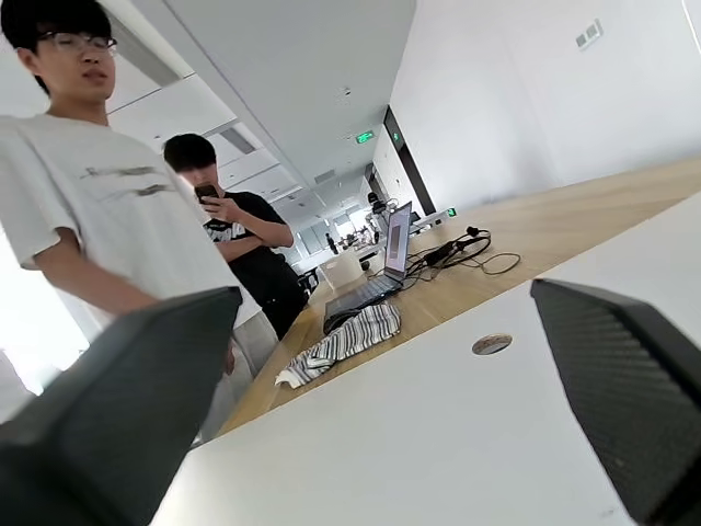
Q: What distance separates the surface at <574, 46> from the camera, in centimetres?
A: Roughly 133.8 centimetres.
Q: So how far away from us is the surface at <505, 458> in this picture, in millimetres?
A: I'd estimate 259 millimetres.
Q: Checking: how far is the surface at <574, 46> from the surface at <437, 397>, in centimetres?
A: About 164.3 centimetres.
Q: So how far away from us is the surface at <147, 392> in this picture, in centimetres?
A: Estimated at 6.0 centimetres.
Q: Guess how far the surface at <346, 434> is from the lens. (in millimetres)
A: Maybe 384 millimetres.
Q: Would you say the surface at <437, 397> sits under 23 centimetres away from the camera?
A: no
